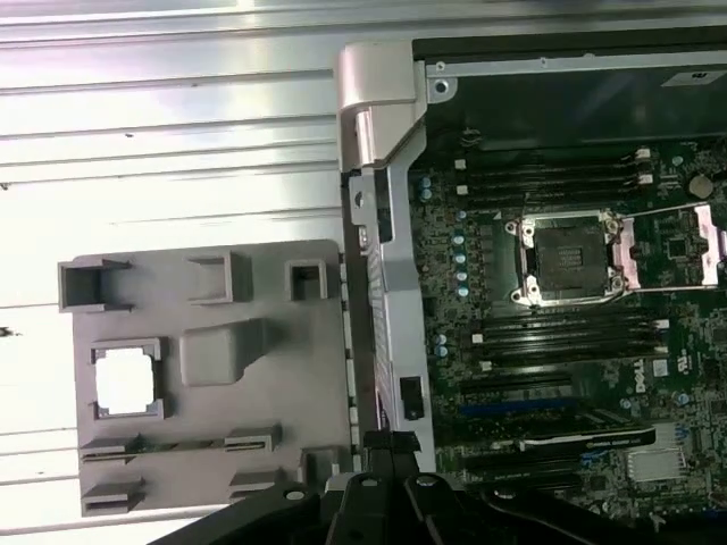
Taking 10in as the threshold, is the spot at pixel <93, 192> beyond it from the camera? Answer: yes
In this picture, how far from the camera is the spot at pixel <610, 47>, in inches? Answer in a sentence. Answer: The spot at pixel <610, 47> appears at a camera distance of 8.5in.
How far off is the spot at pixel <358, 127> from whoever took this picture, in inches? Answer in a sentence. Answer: From where the picture was taken, the spot at pixel <358, 127> is about 8.7in away.
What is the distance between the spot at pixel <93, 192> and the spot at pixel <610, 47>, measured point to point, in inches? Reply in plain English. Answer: Straight-line distance, the spot at pixel <93, 192> to the spot at pixel <610, 47>: 14.9in.
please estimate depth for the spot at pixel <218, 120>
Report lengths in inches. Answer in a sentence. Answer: From where the picture was taken, the spot at pixel <218, 120> is about 14.8in away.
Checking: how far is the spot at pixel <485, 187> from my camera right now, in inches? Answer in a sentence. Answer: The distance from the camera to the spot at pixel <485, 187> is 14.3in.
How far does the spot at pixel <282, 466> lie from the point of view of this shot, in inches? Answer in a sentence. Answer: The spot at pixel <282, 466> has a depth from the camera of 14.2in.
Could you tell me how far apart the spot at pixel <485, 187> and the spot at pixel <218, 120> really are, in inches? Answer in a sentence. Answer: distance from the spot at pixel <485, 187> to the spot at pixel <218, 120> is roughly 9.0in
